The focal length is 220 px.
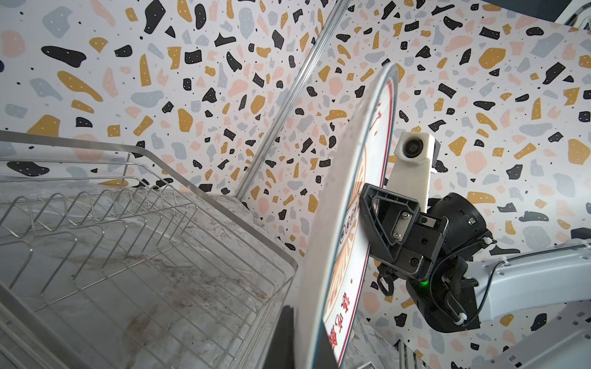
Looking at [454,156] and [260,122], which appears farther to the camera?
[260,122]

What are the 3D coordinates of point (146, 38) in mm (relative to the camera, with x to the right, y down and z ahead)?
(-294, -268, 447)

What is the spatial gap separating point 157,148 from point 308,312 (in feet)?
2.07

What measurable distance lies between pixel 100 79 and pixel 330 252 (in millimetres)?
558

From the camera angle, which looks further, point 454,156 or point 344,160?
point 454,156

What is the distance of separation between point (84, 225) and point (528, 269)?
65.8cm

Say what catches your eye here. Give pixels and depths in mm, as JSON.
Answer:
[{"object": "shared plate", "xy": [341, 226], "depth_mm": 72}, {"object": "rack", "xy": [142, 233], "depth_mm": 422}]

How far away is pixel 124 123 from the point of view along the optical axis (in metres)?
0.49

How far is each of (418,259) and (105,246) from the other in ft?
1.48

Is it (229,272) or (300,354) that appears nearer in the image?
(300,354)

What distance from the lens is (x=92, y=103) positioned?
1.413 ft

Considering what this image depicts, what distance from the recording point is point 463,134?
66.2cm

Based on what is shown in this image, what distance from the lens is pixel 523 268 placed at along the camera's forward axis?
27.2 centimetres

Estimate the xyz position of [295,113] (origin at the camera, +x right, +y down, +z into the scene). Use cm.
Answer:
(0.2, -25.7, 86.7)

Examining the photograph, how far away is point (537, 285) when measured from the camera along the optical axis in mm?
266

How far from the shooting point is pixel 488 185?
2.028 feet

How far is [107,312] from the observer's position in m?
0.27

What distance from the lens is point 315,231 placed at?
0.08 meters
